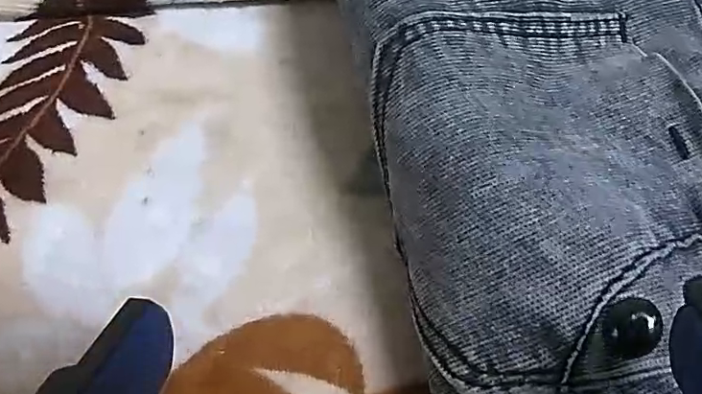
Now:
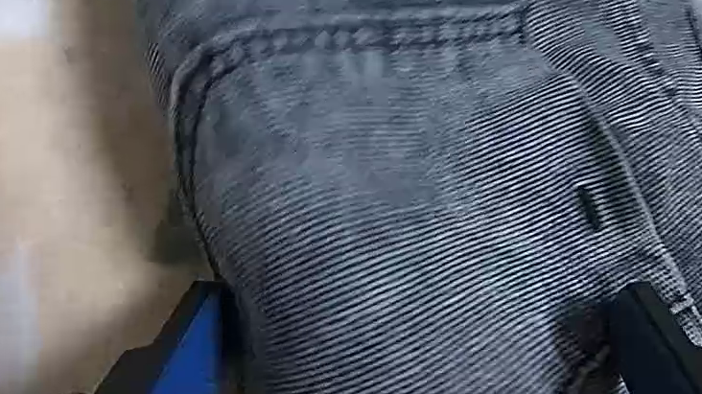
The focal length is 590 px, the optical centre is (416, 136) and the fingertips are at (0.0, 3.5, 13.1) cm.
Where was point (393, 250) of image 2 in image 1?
[523, 149]
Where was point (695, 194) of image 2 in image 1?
out of view
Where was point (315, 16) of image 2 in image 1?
[474, 11]
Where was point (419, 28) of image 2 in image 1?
[546, 24]
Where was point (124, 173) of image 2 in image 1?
[326, 142]
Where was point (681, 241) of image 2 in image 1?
out of view
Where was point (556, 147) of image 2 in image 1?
[651, 100]
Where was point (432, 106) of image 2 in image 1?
[556, 76]
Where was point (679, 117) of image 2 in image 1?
out of view
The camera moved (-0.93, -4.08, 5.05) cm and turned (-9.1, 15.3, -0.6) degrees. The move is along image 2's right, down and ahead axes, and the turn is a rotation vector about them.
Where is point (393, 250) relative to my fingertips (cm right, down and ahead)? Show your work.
Match in image 1: (523, 149)
Lens distortion: small
Corrected for the turn = (523, 149) rotated by (9.1, -15.3, 0.6) degrees = (364, 55)
Disparity in y = 55 - 250 = -195 px
Pixels from centre = 55 - 136 = -81 px
Depth = (focal length * move down - pixels from centre * move ahead) / disparity = (590 * (-4.08) - (-81) * 5.05) / (-195) = (-2407.2 - (-409.05)) / (-195) = -1998.15 / (-195) = 10.2 cm
Right of the camera = (x - centre x) * depth / focal length = (393 - 416) * 10.2 / 590 = -0.4 cm
Down from the camera = (y - centre y) * depth / focal length = (250 - 136) * 10.2 / 590 = 2.0 cm
Offset = (right, down, depth) - fingertips = (-0.4, 2.0, 10.2) - (0.0, 3.5, 13.1) = (-0.4, -1.5, -2.9) cm
Would closing now pinch that exact spot? no
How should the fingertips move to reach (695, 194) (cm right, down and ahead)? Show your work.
Match in image 1: out of view, so can't triangulate
Depth ≈ 14.6 cm
Right of the camera ≈ 7.5 cm
Down from the camera ≈ 1.5 cm
Offset = (right, down, depth) - fingertips = (7.5, 1.5, 14.6) - (0.0, 3.5, 13.1) = (7.5, -2.0, 1.5) cm
Would closing now pinch that exact spot? no
